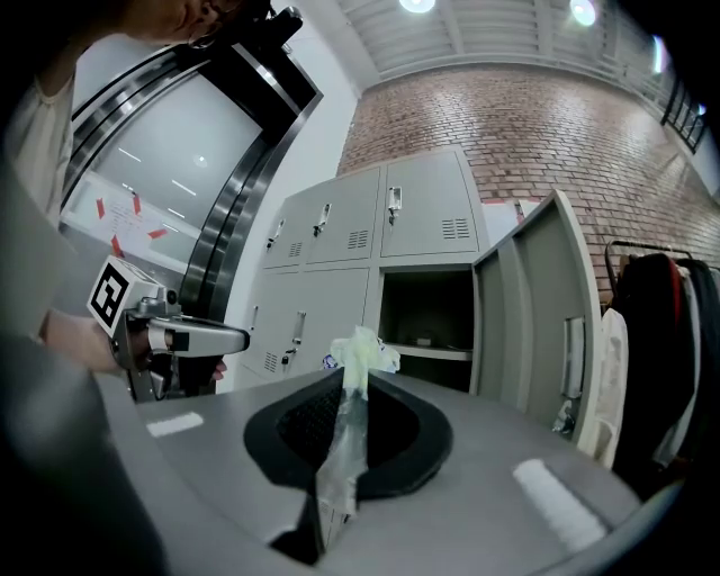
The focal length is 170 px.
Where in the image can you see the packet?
(341, 440)

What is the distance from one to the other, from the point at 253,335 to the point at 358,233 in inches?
23.26

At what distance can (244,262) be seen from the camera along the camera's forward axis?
70.2 cm

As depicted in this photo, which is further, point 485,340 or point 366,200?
point 366,200

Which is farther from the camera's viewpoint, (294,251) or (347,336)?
(294,251)

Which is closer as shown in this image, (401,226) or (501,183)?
(401,226)

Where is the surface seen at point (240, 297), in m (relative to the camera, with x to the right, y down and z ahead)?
(-0.539, 0.054, 0.678)

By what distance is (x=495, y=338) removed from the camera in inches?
10.32

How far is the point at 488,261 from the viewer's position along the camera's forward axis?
0.314m

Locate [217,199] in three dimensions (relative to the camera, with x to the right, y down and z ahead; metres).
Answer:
(-0.773, -0.471, 0.711)

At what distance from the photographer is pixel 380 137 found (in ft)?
4.334

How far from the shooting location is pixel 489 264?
308mm

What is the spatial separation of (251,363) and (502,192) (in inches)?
61.70

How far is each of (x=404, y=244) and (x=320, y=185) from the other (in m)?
0.566

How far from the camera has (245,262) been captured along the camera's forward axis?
2.317 ft

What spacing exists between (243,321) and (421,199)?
866mm

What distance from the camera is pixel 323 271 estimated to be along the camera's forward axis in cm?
56.3

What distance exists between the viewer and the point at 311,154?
1078mm
